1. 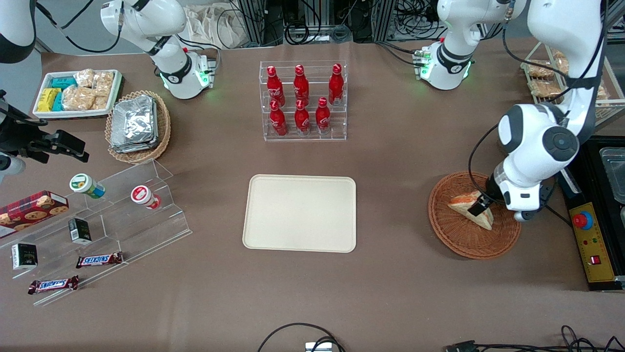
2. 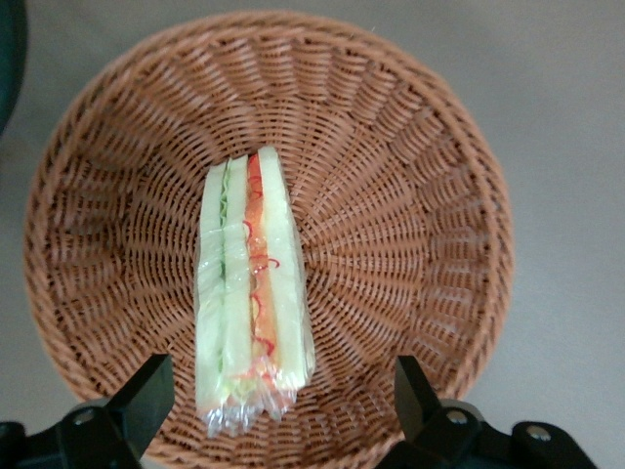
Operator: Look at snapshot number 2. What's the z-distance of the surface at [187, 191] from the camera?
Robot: 26.0 cm
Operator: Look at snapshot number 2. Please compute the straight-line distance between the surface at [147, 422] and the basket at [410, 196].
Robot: 20.7 cm
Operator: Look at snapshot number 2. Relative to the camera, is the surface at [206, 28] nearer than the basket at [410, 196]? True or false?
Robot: true
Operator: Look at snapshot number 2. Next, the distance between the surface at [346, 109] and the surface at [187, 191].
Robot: 12.1 cm
